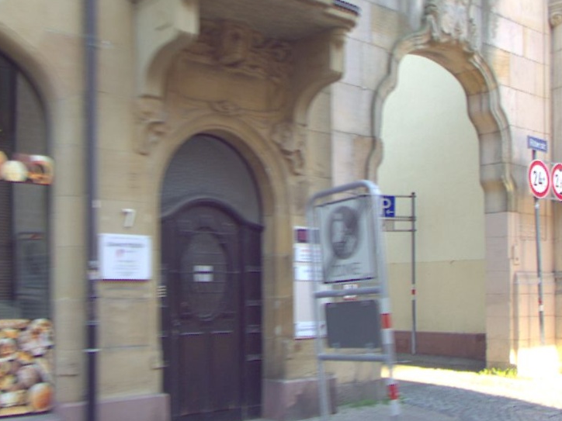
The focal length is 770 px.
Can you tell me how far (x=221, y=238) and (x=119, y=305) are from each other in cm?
169

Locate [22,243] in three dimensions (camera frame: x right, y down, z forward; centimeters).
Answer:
(-244, 30, 703)

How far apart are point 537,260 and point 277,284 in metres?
6.18

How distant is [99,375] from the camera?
21.4ft

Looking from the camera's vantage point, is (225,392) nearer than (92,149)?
No

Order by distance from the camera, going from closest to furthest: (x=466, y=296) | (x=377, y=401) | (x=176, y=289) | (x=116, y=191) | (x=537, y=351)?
1. (x=116, y=191)
2. (x=176, y=289)
3. (x=377, y=401)
4. (x=537, y=351)
5. (x=466, y=296)

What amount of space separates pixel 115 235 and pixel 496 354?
7847 millimetres

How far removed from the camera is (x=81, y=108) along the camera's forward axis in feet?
22.3

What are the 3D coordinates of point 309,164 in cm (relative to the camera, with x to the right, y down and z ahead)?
(29, -49, 880)

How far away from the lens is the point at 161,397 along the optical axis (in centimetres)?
707

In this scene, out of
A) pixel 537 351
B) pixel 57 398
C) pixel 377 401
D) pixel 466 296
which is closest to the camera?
pixel 57 398

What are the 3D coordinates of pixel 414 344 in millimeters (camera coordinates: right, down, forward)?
(2541, 2532, 15322)

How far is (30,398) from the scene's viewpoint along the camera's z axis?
6.36m

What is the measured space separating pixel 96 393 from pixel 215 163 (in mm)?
4002

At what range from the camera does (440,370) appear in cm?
1253

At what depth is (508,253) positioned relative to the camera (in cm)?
1271

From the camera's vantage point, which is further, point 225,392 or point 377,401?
point 377,401

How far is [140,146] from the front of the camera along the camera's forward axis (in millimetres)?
7182

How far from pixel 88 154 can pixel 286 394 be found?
334 cm

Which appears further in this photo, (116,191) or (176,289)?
(176,289)

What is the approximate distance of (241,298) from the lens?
8.39 metres

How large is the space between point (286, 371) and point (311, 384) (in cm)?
35

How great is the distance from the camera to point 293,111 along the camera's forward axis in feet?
28.3
